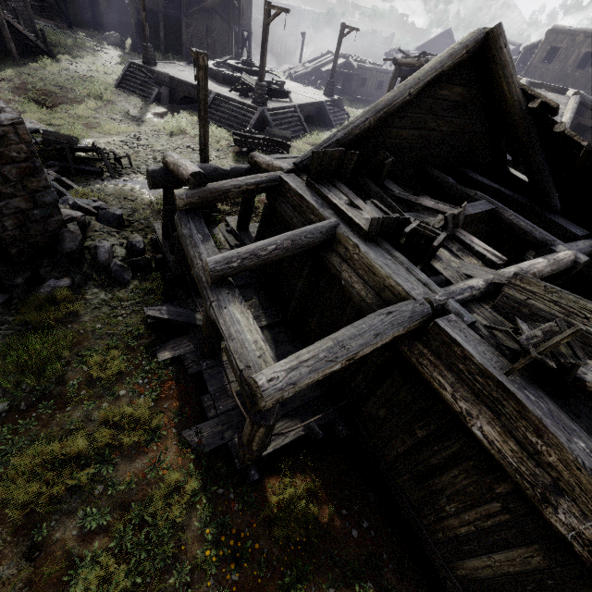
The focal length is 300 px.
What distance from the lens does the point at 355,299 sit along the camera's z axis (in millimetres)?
4965

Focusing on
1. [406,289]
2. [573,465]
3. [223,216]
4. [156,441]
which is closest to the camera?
[573,465]

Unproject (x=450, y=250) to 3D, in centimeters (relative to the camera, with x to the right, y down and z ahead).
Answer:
(302, -89, 577)

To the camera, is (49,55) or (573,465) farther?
(49,55)

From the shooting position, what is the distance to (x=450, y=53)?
6.69 meters

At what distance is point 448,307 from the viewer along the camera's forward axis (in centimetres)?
412

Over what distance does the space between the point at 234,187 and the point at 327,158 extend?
2.05 meters

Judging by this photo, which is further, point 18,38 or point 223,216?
point 18,38

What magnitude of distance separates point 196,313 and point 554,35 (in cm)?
3116

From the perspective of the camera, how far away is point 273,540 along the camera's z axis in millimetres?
4500

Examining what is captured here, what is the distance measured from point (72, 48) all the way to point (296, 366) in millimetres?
38175

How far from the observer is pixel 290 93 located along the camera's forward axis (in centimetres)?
2364

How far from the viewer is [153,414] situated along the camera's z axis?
5.38 metres

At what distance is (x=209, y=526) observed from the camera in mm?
4391

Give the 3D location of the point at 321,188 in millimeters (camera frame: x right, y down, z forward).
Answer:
(518, -2194, 6027)

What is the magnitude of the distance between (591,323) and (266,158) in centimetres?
735

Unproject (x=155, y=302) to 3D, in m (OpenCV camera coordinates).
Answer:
(-3.66, 0.16, 7.73)

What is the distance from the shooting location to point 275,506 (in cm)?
479

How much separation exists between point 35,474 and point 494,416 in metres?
6.12

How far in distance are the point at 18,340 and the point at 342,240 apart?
21.4ft

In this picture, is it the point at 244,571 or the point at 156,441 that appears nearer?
the point at 244,571

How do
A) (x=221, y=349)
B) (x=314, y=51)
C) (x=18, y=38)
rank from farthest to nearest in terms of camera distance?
1. (x=314, y=51)
2. (x=18, y=38)
3. (x=221, y=349)

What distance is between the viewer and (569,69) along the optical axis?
808 inches
